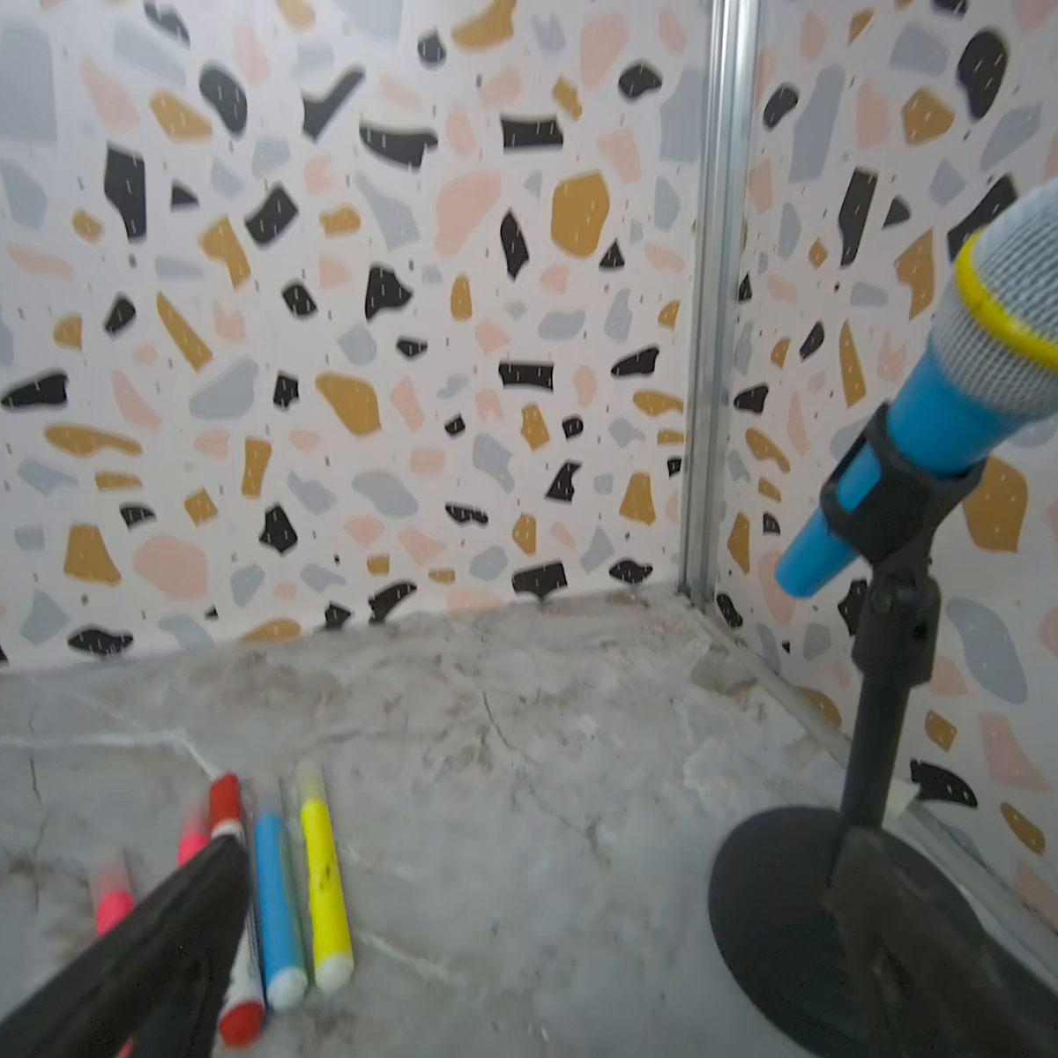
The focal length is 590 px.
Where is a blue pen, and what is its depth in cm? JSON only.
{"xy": [283, 949], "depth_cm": 25.1}
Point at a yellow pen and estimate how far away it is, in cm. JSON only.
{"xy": [330, 927], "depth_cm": 25.9}
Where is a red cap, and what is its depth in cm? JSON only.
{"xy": [242, 1023], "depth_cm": 22.9}
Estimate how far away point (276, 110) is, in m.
0.450
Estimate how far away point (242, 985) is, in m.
0.237
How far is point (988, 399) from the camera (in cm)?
16.2
